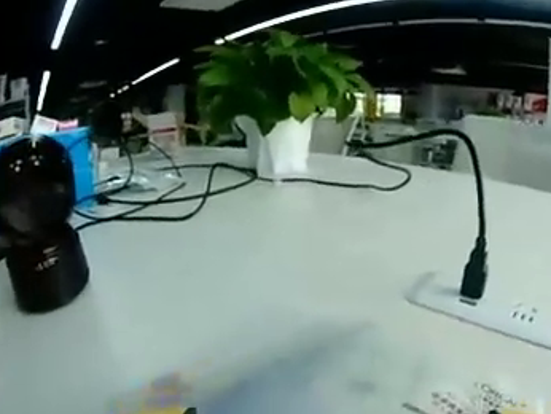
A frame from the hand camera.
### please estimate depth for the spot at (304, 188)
55.9 centimetres

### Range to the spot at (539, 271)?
22.9 centimetres

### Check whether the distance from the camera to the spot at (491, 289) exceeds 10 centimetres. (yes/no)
Yes

